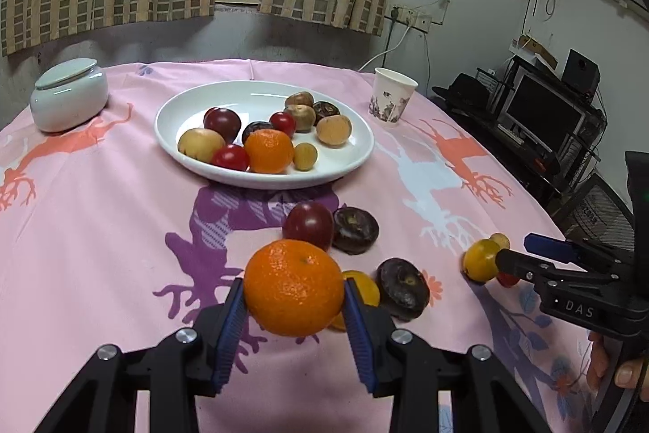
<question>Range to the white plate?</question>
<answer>37.5 cm</answer>
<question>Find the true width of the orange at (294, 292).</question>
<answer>4.1 cm</answer>
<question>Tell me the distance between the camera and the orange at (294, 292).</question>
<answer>10.2 cm</answer>
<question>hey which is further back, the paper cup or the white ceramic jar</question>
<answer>the paper cup</answer>
